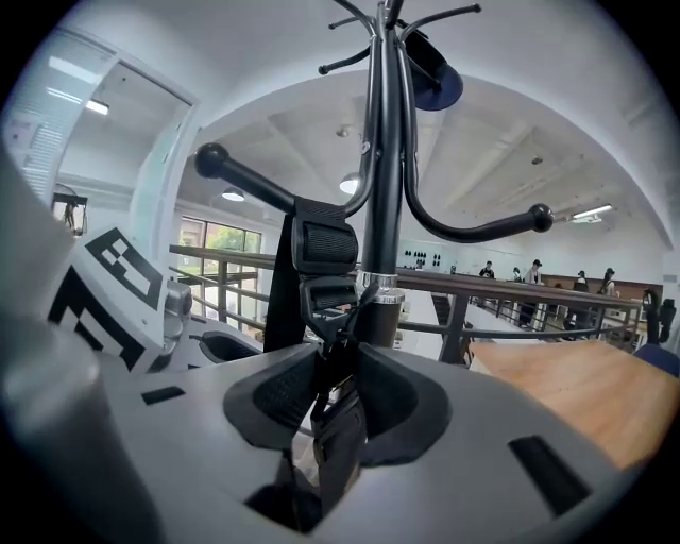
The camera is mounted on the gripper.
Which one is closer to the lens, point (312, 151) or point (346, 182), in this image?
Answer: point (346, 182)
what is distance of point (352, 142) to the camera
A rough figure will do.
Answer: around 2.7 m
How much more remote from the camera is point (288, 175) than point (273, 163)? A rough figure will do.
Answer: around 0.7 m
Is point (210, 203) more remote from the camera than point (232, 210)? (Y/N)
Answer: N
Distance of point (312, 151) relative to point (232, 210)? A rough figure will do.
Answer: around 2.8 m
